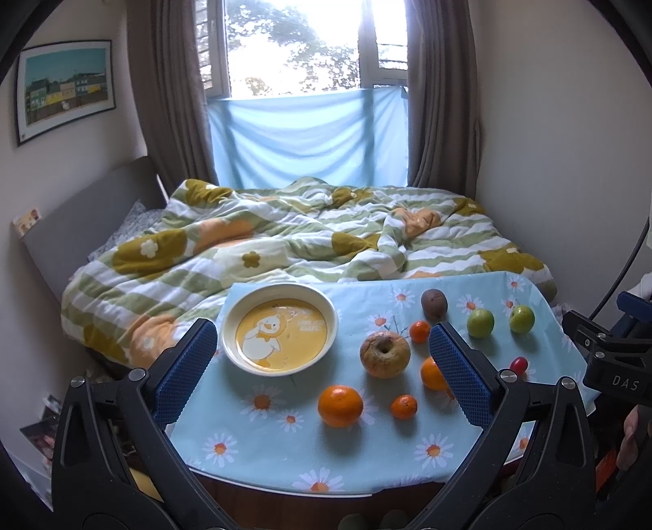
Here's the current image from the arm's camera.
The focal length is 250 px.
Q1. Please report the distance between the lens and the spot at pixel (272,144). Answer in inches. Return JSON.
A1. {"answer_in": 60}

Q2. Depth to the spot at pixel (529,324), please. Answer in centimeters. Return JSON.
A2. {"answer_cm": 33}

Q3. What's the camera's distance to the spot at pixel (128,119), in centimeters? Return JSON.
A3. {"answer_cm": 114}

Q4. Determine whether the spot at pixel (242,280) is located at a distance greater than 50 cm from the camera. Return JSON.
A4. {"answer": true}

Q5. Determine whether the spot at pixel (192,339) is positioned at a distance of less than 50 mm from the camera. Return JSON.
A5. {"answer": false}

